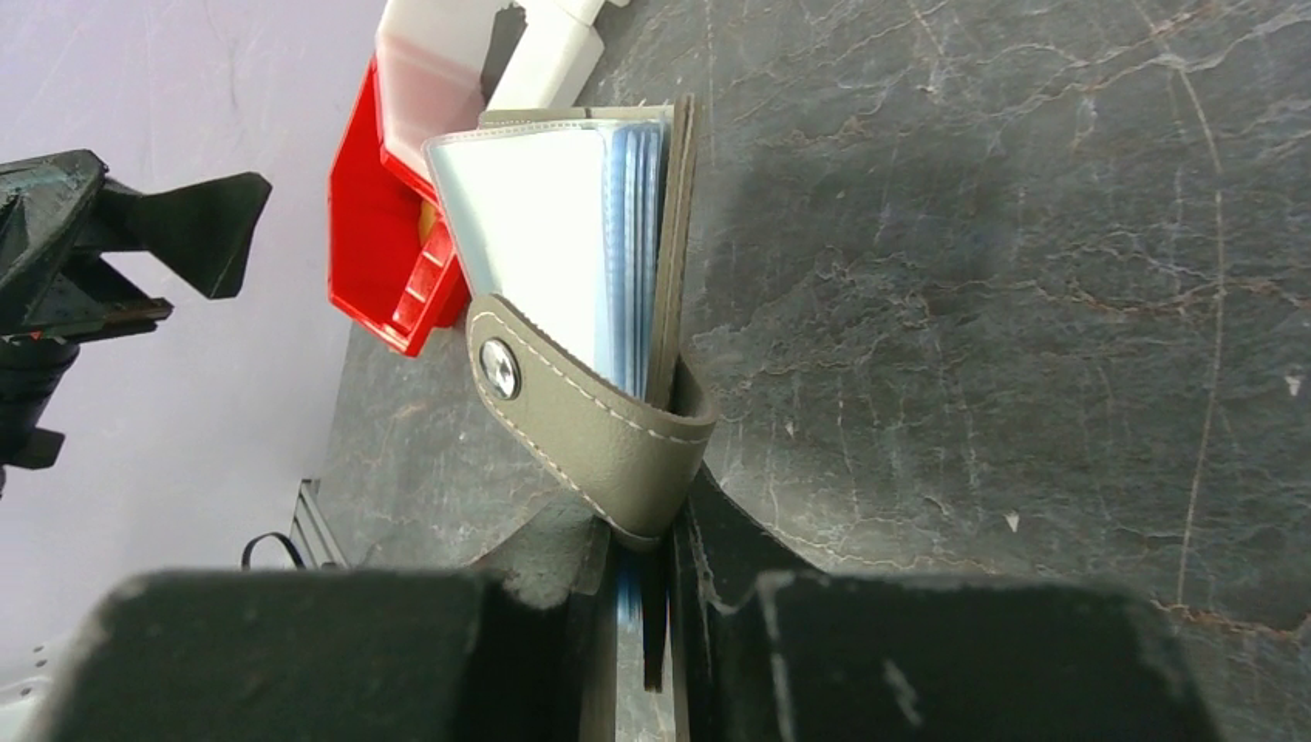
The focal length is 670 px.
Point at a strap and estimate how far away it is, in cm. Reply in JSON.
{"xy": [616, 447], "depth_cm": 9.2}
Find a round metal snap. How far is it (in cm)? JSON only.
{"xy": [498, 364], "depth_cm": 10.7}
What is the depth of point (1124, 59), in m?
0.151
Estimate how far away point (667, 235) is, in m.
0.100
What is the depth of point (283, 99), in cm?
72.3
